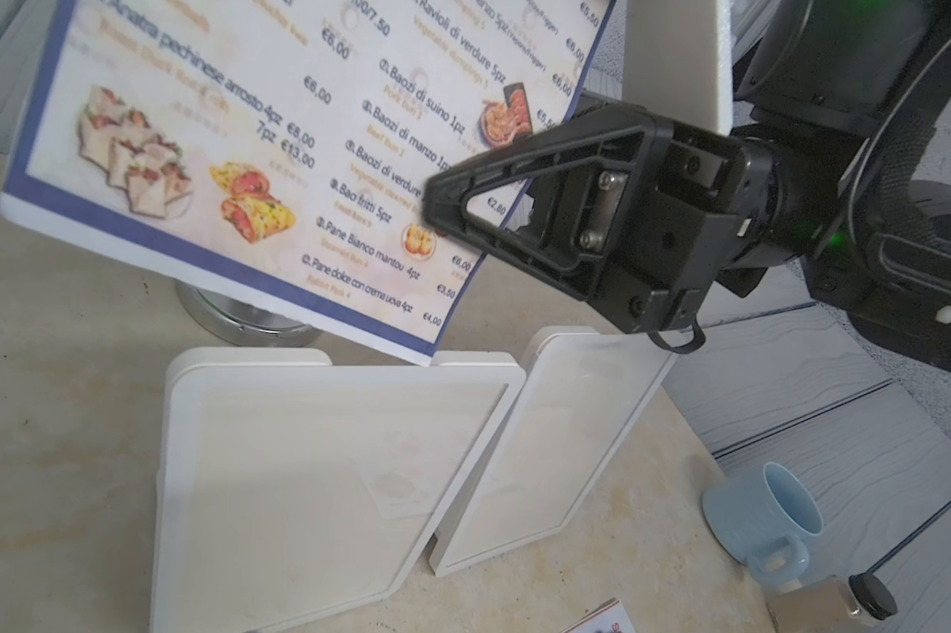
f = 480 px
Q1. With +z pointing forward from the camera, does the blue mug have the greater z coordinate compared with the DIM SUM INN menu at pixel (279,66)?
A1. yes

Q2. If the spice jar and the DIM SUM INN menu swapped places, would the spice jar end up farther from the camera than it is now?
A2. no

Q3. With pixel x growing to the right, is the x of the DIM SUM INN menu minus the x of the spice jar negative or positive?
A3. negative

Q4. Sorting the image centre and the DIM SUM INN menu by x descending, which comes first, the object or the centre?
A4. the centre

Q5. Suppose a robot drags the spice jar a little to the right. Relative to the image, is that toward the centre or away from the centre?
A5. away from the centre

